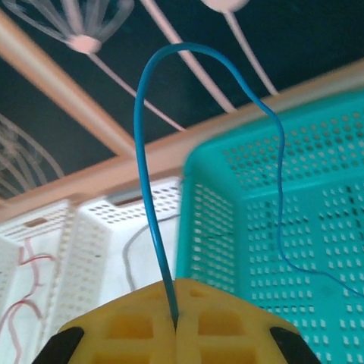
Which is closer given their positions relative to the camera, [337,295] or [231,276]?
[337,295]

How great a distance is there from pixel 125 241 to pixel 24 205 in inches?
10.07

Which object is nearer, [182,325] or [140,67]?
[182,325]

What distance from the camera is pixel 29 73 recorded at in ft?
1.119

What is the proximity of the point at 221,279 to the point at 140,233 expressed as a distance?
7.59 inches

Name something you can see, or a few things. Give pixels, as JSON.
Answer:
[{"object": "thin blue cable", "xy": [142, 151]}]

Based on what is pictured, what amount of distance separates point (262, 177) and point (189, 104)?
0.138 metres

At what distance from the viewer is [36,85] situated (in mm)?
355

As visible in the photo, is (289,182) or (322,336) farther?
(289,182)

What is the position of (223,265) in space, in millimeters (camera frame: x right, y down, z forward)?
(50, 101, 365)

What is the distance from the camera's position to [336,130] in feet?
1.116

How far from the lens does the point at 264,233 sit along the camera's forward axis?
39.7 cm

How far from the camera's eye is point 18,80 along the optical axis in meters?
0.349

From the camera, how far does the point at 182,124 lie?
0.407 meters

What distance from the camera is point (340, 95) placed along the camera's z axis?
321mm

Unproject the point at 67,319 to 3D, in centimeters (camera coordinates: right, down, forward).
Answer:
(-16.7, 20.1, 42.7)

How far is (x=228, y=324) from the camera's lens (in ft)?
0.233
